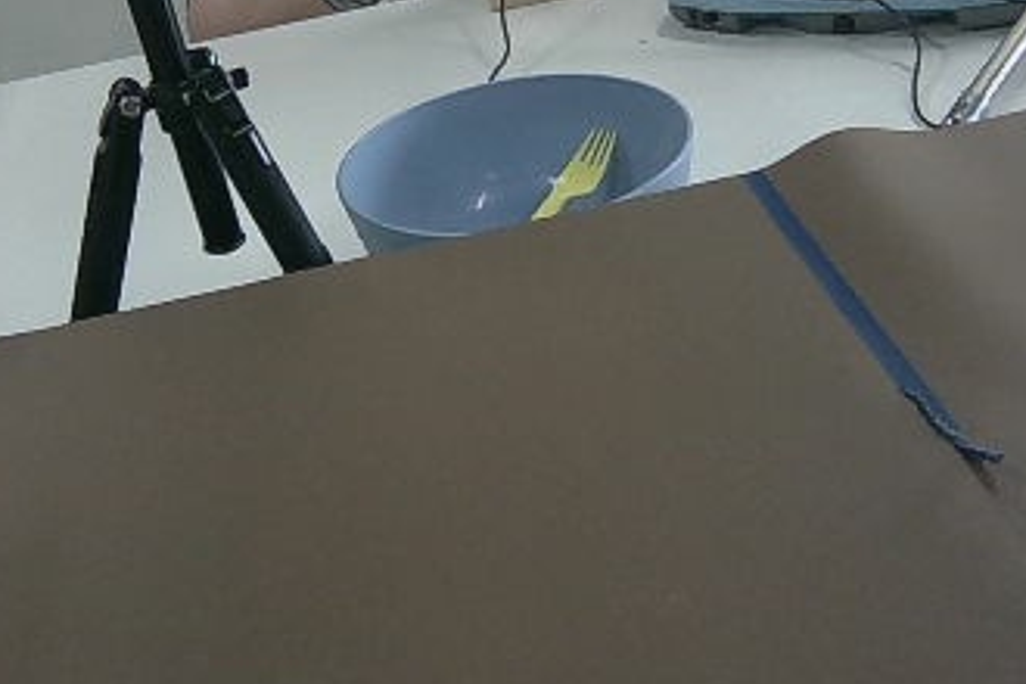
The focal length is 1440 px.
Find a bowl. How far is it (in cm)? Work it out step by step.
Pixel: (467, 160)
Endpoints: (339, 193), (684, 111)
Apparent span = sqrt((684 - 339)^2 + (193 - 111)^2) = 355 px
True span ≈ 19.7 cm
Distance from the camera = focal length * true span / apparent span = 1440 * 19.7 / 355 = 79.9 cm
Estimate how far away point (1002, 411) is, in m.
0.512
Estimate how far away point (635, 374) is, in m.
0.568
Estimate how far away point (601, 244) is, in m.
0.664
